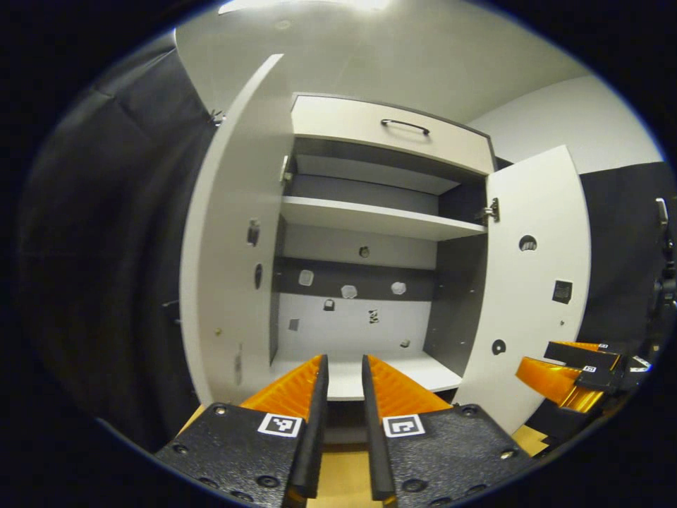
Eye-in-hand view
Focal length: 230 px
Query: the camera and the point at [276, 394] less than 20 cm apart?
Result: yes
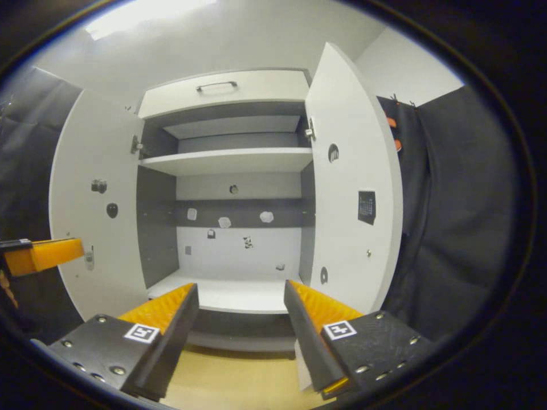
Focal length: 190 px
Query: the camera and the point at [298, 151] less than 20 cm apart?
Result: no
